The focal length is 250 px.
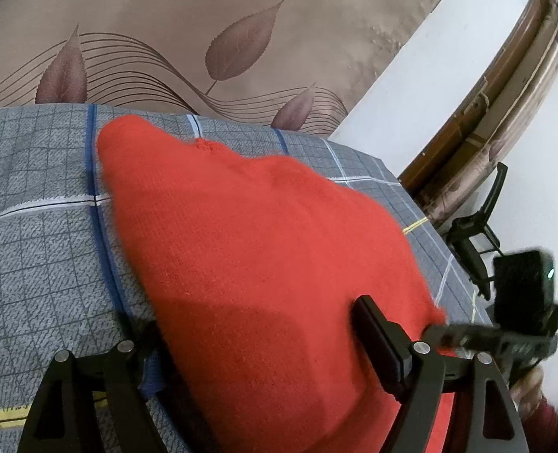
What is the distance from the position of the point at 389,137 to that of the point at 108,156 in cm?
55.7

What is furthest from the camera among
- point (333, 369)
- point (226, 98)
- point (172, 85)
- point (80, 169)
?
point (226, 98)

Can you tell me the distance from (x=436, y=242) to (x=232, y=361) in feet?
1.663

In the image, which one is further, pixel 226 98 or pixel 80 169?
pixel 226 98

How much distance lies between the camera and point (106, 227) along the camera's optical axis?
0.373 feet

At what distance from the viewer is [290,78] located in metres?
0.244

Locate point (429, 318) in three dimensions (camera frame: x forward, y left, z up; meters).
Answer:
(0.161, -0.124, -0.075)

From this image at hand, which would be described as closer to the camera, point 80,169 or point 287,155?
point 80,169

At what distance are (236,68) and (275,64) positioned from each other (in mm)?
44

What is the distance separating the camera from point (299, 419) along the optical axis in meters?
0.066

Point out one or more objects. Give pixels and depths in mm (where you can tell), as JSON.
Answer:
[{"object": "grey checked bedsheet", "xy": [29, 208]}, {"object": "white wall", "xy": [411, 93], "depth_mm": 392}, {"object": "red knitted garment", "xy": [256, 247]}]

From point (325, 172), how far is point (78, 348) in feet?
1.014

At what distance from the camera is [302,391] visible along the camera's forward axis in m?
0.072

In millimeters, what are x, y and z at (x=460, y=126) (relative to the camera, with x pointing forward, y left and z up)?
(704, -719, 395)

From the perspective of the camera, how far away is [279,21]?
0.164m

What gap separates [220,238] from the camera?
92mm

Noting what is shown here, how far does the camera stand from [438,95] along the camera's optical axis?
0.448 meters

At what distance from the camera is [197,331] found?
72 mm
